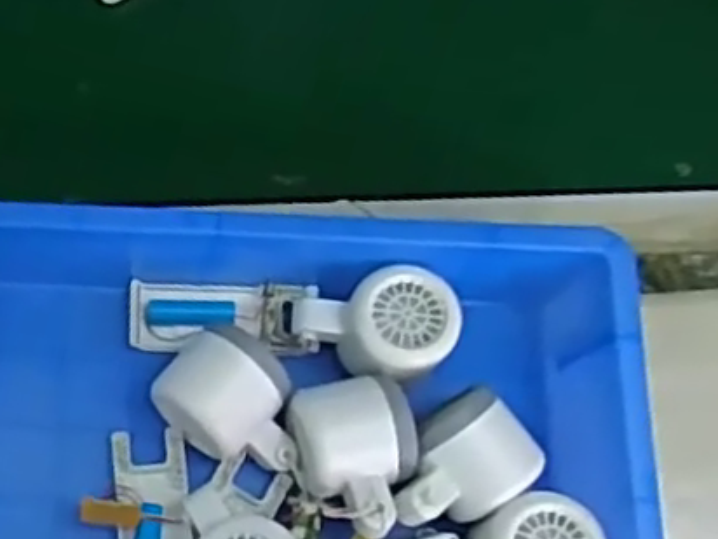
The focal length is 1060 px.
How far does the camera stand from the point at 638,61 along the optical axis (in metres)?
0.758

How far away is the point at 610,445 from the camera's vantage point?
0.584m

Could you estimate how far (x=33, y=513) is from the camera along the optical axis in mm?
540

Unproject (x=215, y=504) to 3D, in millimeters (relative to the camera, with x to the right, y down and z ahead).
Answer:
(-73, 121, 537)

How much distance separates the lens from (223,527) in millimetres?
514

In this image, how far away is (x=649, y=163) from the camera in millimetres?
746

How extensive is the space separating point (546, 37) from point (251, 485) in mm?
385

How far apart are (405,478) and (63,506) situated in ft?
0.590

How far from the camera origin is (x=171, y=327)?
0.588 metres

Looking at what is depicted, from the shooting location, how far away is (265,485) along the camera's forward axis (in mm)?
573

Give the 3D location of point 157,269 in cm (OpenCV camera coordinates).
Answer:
(-11.4, 0.0, 59.8)

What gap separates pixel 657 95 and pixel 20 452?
17.94 inches

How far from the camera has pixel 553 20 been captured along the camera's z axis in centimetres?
78.7

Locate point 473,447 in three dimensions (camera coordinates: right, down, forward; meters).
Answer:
(0.054, 0.091, 0.560)

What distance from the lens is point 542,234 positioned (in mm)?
602
